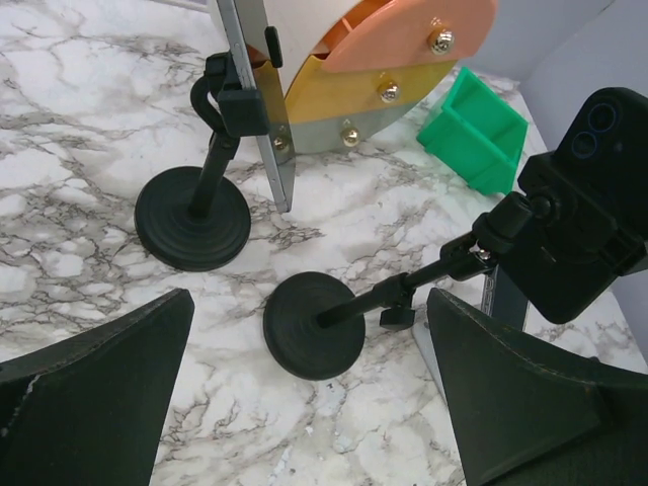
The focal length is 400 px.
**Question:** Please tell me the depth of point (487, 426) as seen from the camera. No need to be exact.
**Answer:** Its depth is about 0.10 m.

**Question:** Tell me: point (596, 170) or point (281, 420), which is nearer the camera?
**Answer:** It's point (596, 170).

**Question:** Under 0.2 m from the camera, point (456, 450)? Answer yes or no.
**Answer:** no

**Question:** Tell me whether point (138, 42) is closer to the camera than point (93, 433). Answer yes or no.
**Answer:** no

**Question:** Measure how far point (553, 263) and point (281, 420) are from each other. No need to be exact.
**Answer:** My estimate is 0.27 m.

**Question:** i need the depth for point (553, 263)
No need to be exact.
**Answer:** 0.27 m or so.

